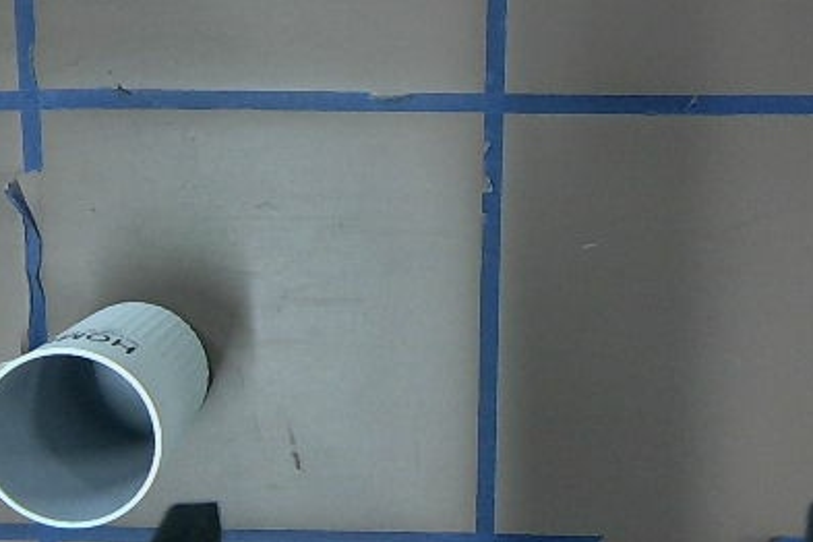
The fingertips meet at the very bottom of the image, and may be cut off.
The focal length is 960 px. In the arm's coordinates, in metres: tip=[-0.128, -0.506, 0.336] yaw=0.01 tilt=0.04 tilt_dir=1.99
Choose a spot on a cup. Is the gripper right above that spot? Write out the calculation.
Cup: at (69, 427)
Going straight down, the gripper lands at: (470, 239)
Gap right in the image ≈ -0.209 m
Gap up in the image ≈ -0.089 m
Image right, in the arm's axes = (cos(yaw), sin(yaw)) = (cos(0.01), sin(0.01)) = (1.000, 0.010)
Image up, in the arm's axes = (-sin(yaw), cos(yaw)) = (-0.010, 1.000)
Move = gap right × image right + gap up × image up = -0.209 × (1.000, 0.010) + (-0.089) × (-0.010, 1.000) = (-0.208, -0.091) m
Goal = tip + move = (-0.128, -0.506) + (-0.208, -0.091) = (-0.336, -0.597) m
Distance to move = √((-0.208)² + (-0.091)²) = 0.227 m
Lined up (within 0.02 m)? 0.227 ≥ 0.02, so no
